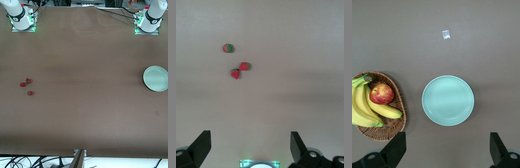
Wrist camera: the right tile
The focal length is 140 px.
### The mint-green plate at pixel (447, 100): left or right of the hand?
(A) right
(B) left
(B)

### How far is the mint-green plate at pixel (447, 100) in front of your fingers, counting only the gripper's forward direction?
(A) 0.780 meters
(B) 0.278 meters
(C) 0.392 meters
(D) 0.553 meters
(C)

